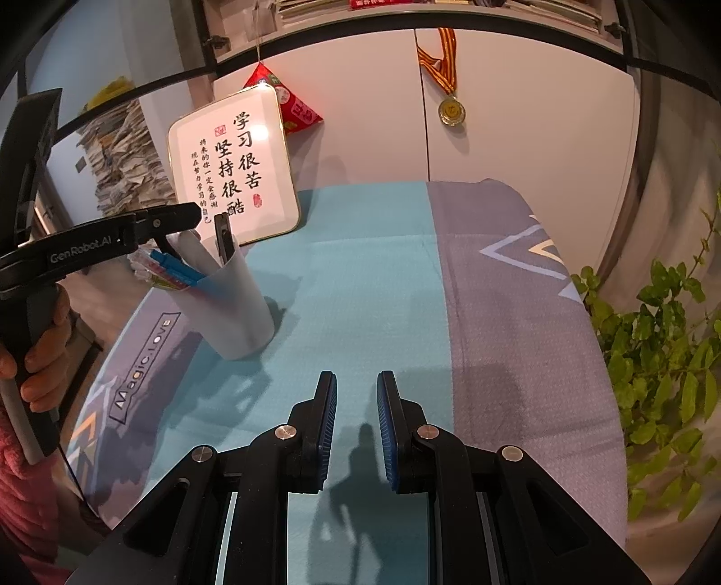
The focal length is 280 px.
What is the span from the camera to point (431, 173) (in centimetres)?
57.2

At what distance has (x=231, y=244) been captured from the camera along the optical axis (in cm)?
19.0

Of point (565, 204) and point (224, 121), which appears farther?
point (565, 204)

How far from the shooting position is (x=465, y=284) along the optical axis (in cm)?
26.1

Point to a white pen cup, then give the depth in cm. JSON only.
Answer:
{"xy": [230, 311], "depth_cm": 20.0}

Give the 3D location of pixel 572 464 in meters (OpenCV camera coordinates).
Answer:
(0.150, 0.110, 0.127)

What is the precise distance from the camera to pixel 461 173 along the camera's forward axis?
0.550m

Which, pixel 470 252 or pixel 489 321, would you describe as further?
pixel 470 252

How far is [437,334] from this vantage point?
0.748ft

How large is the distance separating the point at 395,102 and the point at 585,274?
0.530 meters

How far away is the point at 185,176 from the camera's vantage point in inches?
13.09

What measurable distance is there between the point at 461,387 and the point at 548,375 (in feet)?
0.250

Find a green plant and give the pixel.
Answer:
[667, 342]

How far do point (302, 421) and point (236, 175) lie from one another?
0.377m

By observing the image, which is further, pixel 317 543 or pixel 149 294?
pixel 149 294

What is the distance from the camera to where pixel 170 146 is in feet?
1.017

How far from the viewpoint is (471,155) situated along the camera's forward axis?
0.508 m

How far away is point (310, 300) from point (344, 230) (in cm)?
12.8

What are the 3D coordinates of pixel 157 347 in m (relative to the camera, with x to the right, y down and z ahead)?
(-0.240, 0.048, 0.268)
